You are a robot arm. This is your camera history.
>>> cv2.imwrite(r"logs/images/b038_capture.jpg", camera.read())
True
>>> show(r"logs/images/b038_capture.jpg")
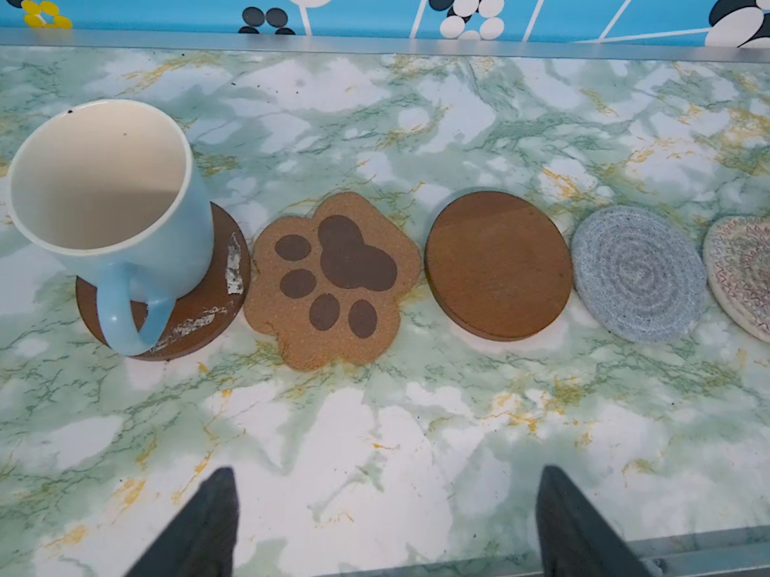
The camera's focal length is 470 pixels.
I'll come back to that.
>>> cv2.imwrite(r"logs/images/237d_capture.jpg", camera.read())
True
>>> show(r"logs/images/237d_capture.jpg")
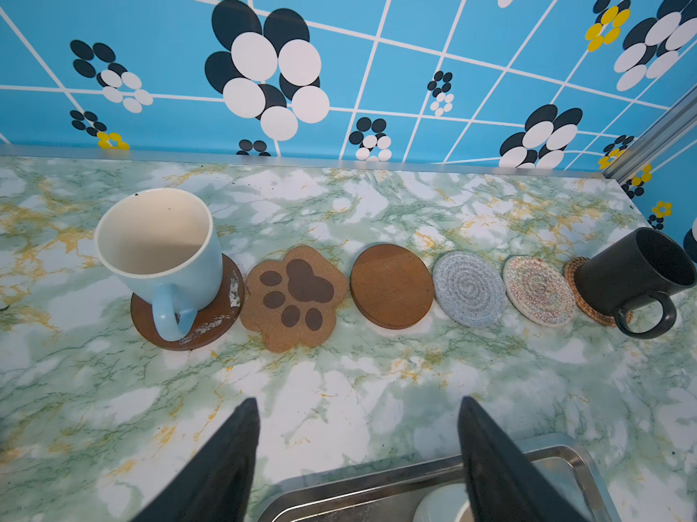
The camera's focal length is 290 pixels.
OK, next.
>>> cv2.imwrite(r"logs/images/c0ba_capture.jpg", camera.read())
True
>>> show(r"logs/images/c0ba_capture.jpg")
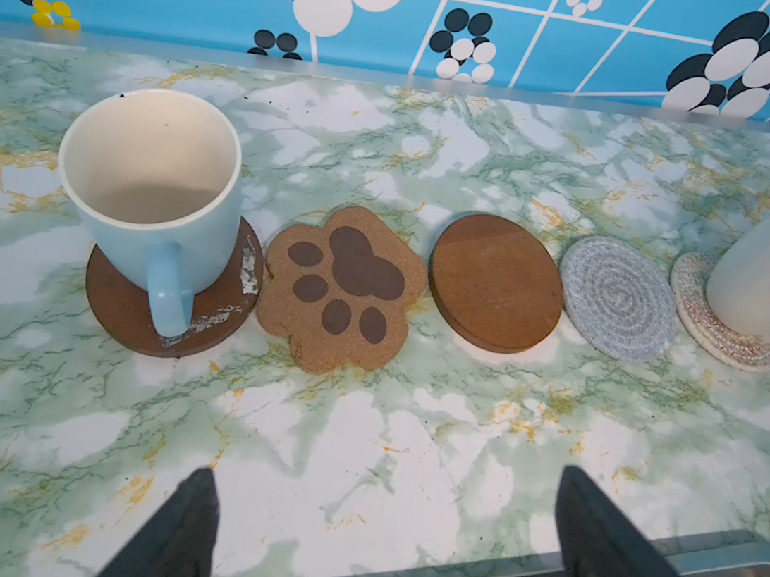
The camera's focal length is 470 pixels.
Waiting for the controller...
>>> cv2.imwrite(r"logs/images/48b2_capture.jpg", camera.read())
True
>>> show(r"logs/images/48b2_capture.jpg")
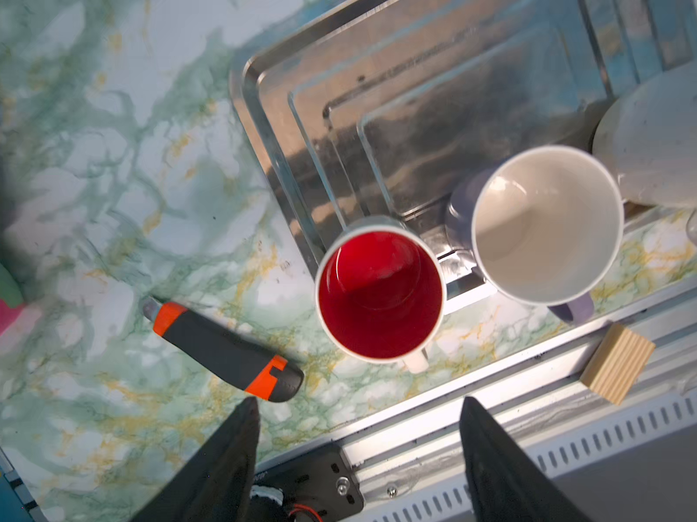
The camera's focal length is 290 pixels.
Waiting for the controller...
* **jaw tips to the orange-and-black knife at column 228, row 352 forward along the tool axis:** 13.6 cm.
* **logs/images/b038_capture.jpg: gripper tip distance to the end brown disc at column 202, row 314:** 25.3 cm.
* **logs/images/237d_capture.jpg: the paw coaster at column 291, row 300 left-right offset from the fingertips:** Left: 7.3 cm.
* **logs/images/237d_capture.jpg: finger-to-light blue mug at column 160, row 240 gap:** 27.8 cm.
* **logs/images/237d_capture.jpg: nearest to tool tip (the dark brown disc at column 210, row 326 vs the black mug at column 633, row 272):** The dark brown disc.
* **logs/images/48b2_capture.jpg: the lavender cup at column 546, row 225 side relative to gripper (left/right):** Right.
